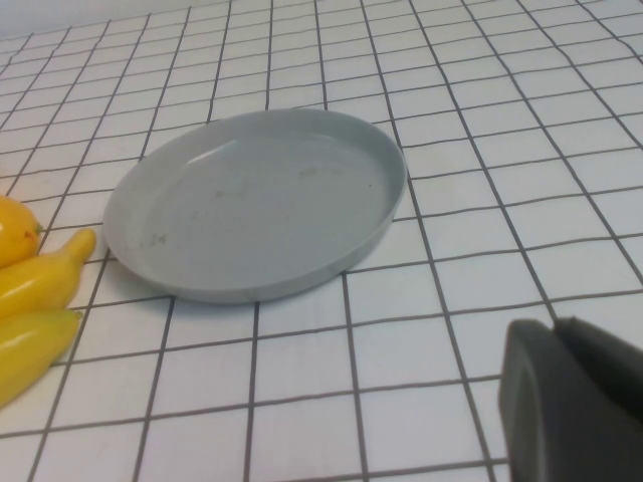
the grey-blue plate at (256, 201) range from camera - 15.7 in.
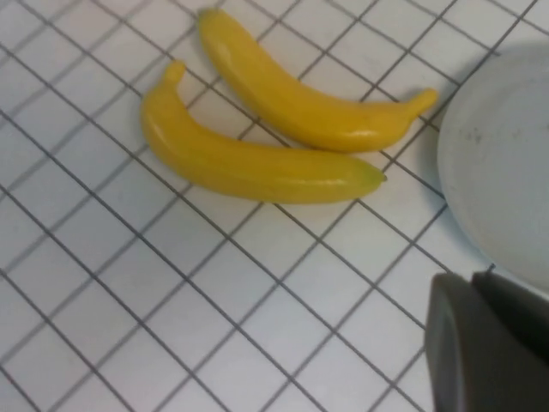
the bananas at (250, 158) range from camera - 13.2 in.
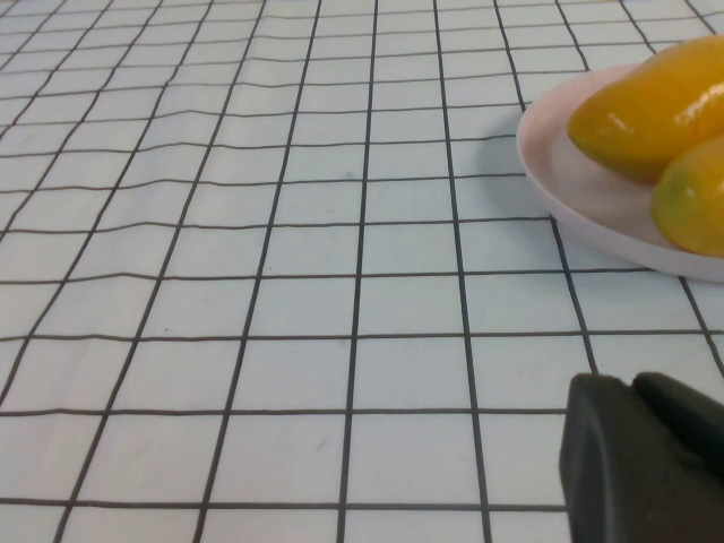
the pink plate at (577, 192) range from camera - 13.9 in.
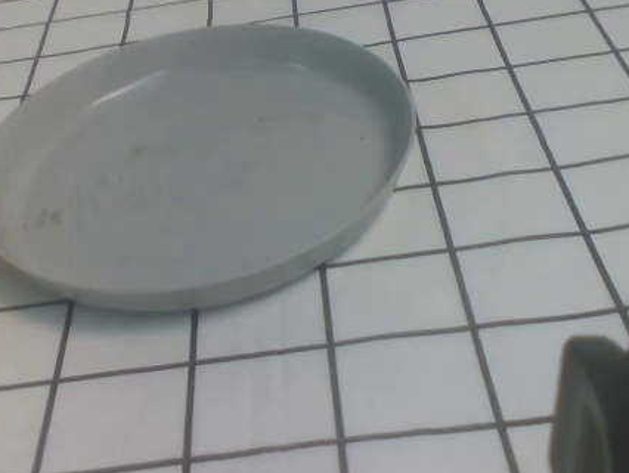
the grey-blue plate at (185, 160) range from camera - 15.7 in.
